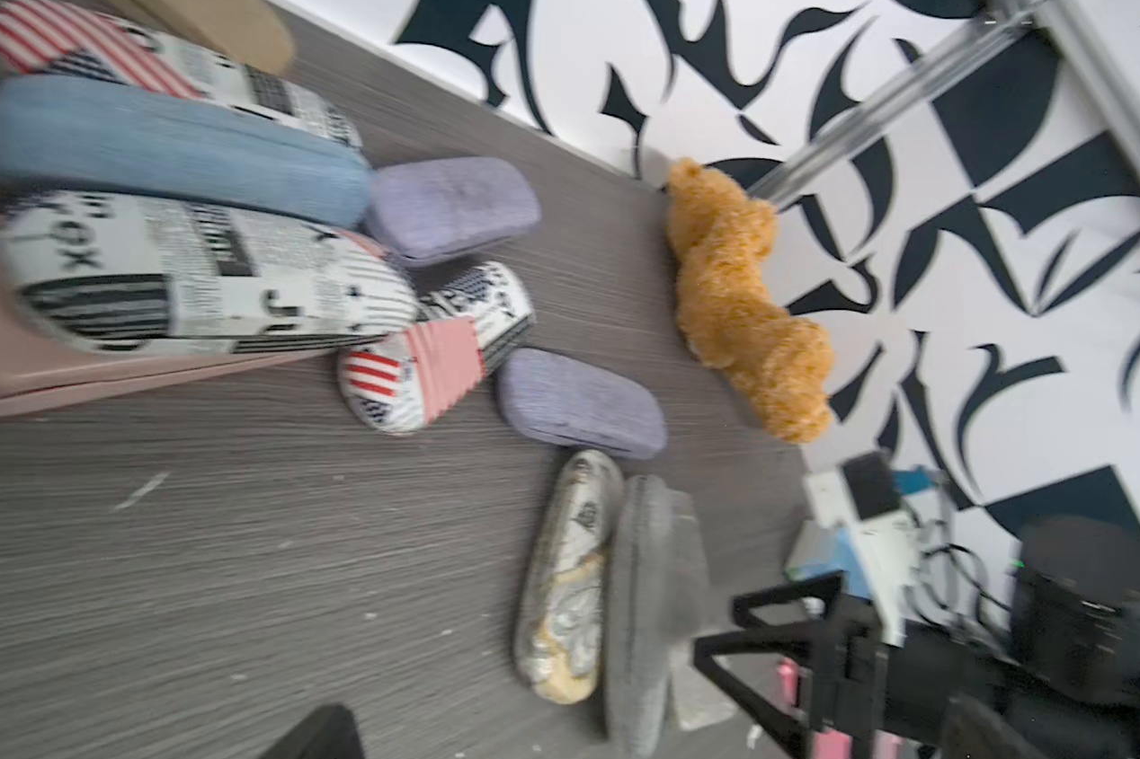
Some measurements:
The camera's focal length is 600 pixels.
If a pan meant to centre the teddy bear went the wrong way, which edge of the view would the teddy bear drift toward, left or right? right
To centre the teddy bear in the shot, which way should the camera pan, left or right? right
